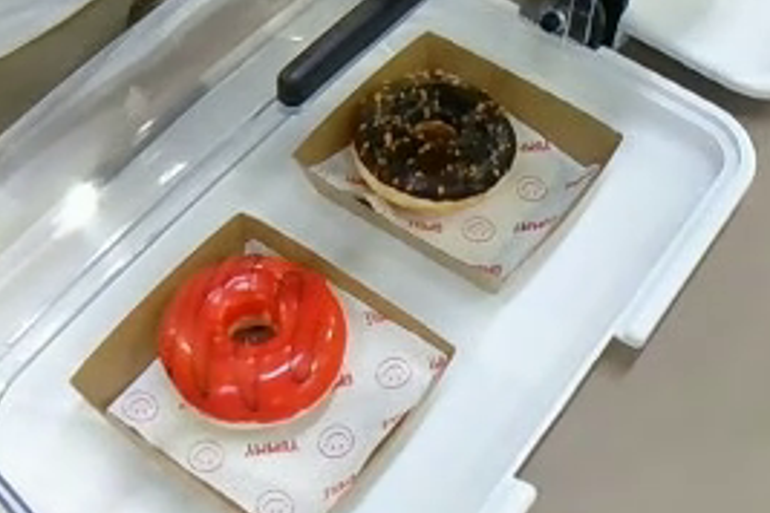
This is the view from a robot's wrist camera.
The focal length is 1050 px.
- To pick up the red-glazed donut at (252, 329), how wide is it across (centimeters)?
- 9 cm
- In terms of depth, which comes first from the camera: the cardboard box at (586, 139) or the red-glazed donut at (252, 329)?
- the red-glazed donut
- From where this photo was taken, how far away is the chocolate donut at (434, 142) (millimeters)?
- 576 mm
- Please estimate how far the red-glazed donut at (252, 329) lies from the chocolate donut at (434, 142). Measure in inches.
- 6 in
